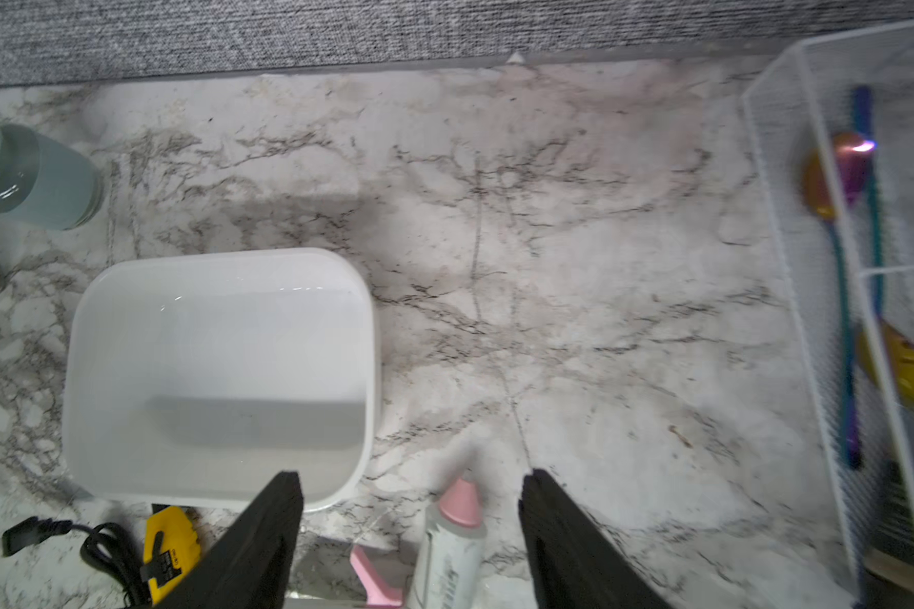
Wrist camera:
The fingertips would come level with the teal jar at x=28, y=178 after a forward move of 24.9 cm.
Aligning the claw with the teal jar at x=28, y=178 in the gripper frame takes 34.0 cm to the left and 4.1 cm up.
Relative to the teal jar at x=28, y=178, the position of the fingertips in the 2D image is lower.
